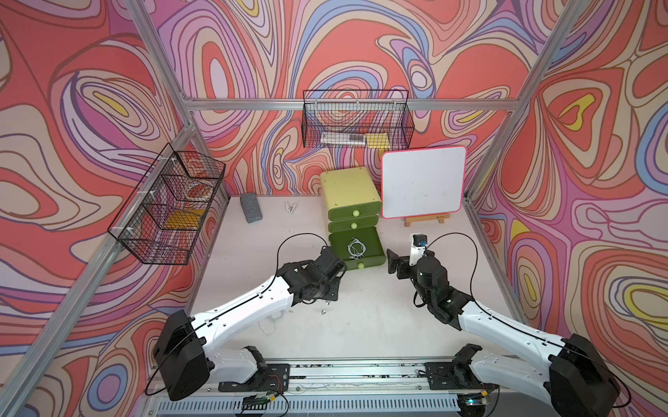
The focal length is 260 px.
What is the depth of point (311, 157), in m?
1.105
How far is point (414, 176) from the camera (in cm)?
100.1
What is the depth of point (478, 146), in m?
1.065
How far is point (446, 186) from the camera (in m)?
1.046
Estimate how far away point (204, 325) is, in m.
0.427
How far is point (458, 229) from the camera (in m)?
1.095
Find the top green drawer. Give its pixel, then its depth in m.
(360, 210), 0.906 m
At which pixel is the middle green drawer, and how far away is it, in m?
(344, 225), 0.962 m
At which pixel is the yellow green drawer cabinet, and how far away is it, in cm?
(353, 188), 94.3 cm
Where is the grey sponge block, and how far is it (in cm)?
(252, 212), 113.3 cm
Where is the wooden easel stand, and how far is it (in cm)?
(440, 218), 107.8 cm
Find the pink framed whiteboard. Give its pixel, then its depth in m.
(420, 182), 1.031 m
